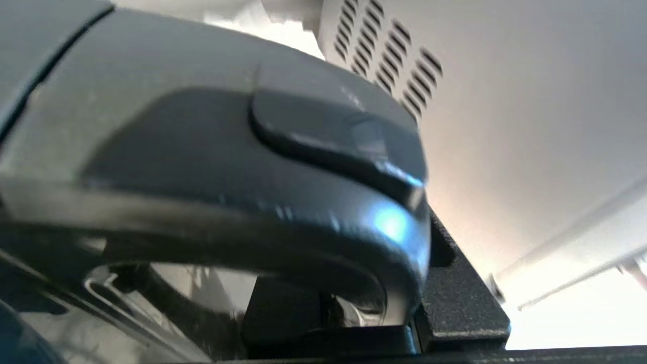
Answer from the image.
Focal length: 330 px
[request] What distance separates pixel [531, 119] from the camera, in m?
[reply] 0.18 m.
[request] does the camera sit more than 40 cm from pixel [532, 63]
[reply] Nope.
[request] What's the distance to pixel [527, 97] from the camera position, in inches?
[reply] 7 in.
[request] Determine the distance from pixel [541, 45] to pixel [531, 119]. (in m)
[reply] 0.04 m.
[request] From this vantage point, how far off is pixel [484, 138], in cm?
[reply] 21 cm.
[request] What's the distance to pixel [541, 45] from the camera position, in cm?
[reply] 17 cm.
